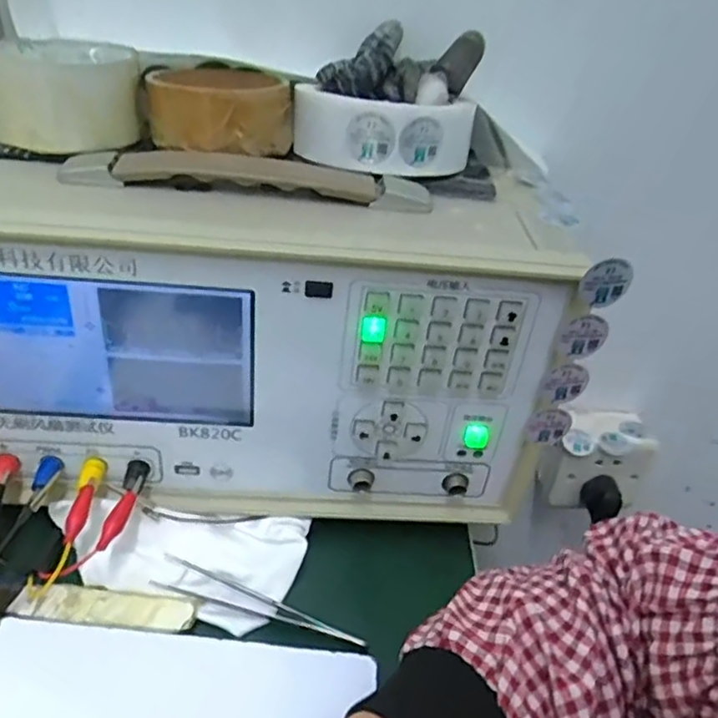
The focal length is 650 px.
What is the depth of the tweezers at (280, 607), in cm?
36.2
